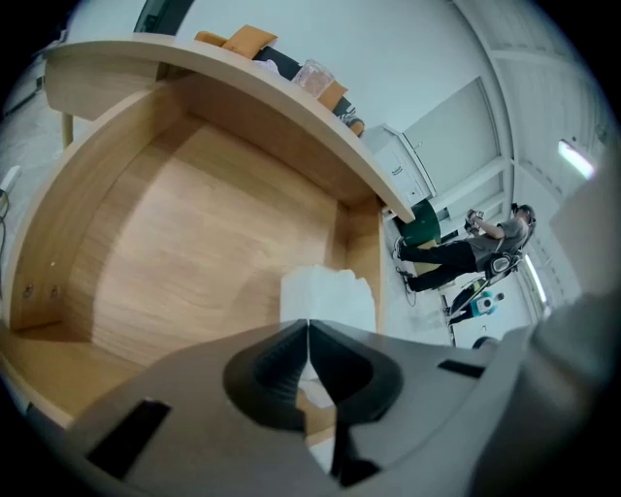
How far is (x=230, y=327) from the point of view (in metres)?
0.117

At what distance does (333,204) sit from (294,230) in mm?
102

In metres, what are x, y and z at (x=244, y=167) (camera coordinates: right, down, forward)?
(-0.082, -0.104, 0.165)

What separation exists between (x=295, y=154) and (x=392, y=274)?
1.384 m

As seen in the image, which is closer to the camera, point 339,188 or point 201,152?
point 201,152

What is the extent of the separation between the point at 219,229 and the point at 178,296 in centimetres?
7.3

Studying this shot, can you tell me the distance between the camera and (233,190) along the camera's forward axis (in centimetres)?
15.1

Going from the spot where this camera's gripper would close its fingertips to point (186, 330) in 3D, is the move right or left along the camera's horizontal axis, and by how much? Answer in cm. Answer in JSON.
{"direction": "left", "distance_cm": 11.0}

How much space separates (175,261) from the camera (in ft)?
0.333

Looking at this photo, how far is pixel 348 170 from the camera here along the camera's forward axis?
0.198 m

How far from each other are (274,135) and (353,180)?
134 mm

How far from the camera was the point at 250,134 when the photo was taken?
16.4 cm

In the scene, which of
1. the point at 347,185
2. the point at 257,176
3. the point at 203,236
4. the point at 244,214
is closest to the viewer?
the point at 203,236

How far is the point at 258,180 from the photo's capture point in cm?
17.3

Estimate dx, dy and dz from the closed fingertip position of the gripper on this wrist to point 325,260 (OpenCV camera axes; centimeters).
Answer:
(1.6, -3.6, 9.8)

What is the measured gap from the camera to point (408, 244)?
2.202m

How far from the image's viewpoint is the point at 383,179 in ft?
0.474

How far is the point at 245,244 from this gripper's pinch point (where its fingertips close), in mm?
101

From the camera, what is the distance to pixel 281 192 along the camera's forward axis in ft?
0.626

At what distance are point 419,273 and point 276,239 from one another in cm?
253.3

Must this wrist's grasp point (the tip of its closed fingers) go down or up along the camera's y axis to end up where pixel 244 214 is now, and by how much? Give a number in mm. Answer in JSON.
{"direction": "up", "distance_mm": 92}

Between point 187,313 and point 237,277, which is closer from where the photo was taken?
point 187,313

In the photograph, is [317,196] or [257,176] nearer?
[257,176]

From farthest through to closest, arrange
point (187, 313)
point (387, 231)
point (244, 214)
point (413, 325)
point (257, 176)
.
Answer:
point (387, 231), point (413, 325), point (257, 176), point (244, 214), point (187, 313)

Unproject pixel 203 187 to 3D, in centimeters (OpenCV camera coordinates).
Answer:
(-11.3, -6.5, 13.1)

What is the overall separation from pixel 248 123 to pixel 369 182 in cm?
17.1

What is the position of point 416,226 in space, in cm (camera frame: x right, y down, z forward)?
(173.2, -35.0, 202.6)
